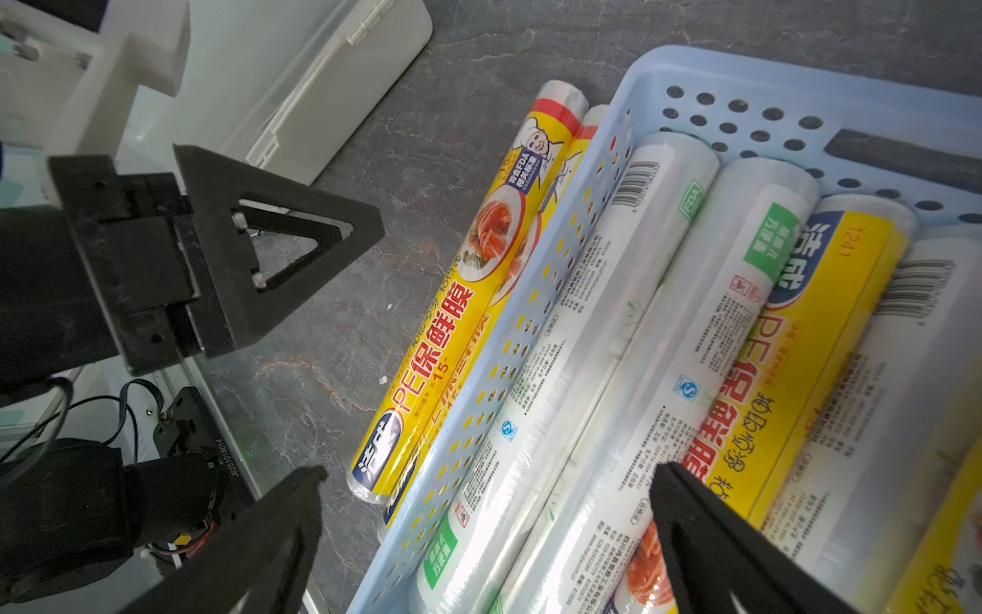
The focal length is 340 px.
The lateral shift required before the jaws line up with the basket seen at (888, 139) is 7 inches right.
Aiming the tool tip at the white roll seen at (656, 201) without moving forward requires 4 inches right and 2 inches up.
The up/down offset of the plastic wrap seen at (523, 182) from the tool axis, in the gripper frame, is 2 inches up.
